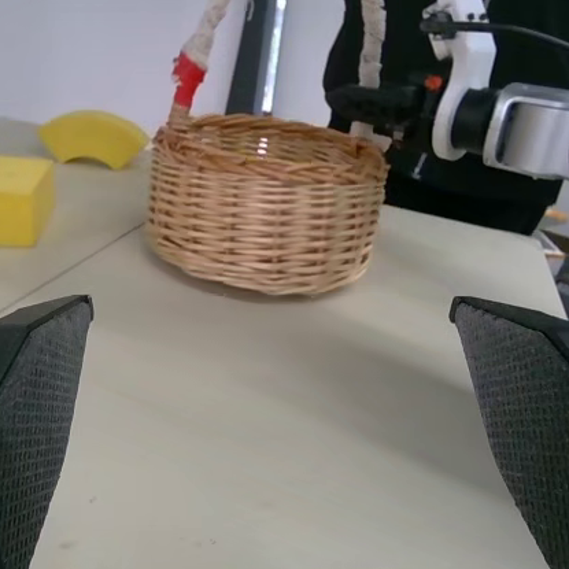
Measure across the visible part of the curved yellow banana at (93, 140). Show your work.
True span ≈ 6.1 cm
Edges: (91, 158), (98, 111)
Span in pixels = √((98 − 91)² + (158 − 111)²) = 48 px
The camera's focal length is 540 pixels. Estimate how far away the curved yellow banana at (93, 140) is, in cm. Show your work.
Depth = focal length × true span / span in pixels = 540 × 6.1 / 48 = 68.6 cm
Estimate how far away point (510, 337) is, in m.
0.08
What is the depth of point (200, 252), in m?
0.42
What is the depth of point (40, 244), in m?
0.50
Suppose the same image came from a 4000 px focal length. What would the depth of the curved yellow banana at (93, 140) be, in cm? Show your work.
Depth = focal length × true span / span in pixels = 4000 × 6.1 / 48 = 508.3 cm
